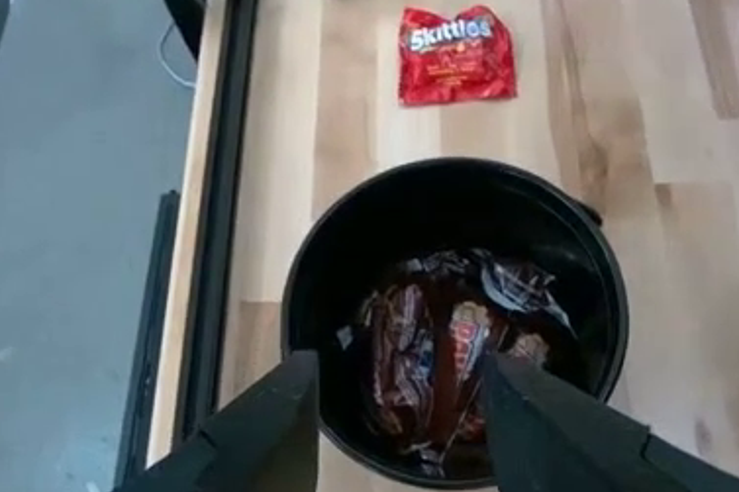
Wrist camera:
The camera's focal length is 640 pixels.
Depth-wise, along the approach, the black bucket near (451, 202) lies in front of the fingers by 21.4 cm.
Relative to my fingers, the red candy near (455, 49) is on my right.
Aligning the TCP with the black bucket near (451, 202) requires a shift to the right.
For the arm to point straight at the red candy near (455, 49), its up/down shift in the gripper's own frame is 4.8 cm up.
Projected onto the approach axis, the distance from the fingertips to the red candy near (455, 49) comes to 36.9 cm.
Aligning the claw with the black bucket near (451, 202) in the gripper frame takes 4.2 cm to the right and 2.2 cm down.
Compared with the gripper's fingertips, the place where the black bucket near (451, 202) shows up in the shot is higher.
